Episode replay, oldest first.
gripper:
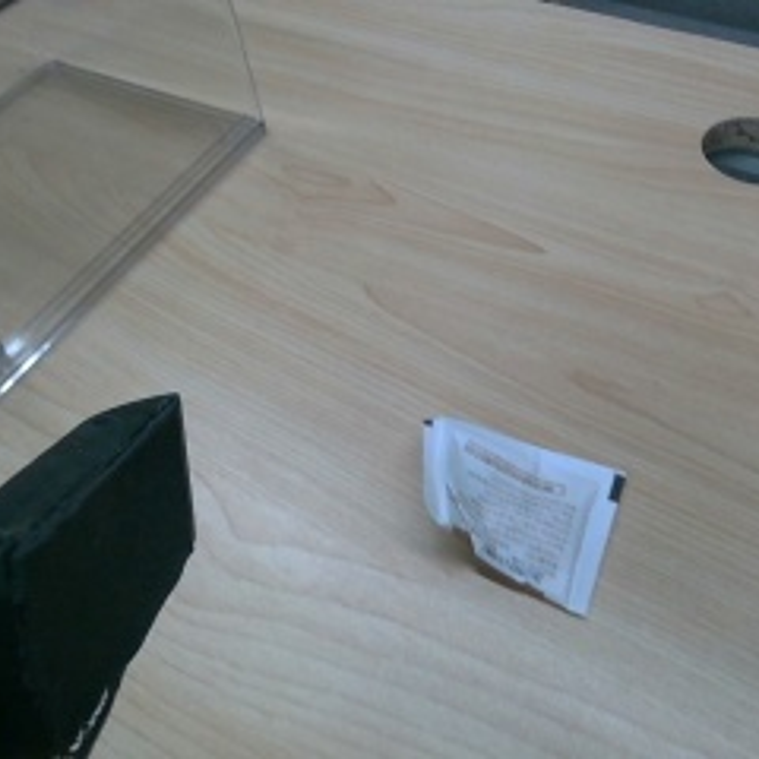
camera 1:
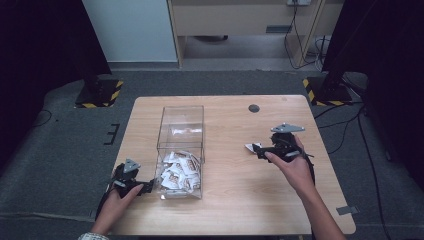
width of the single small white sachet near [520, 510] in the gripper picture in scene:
60 mm.
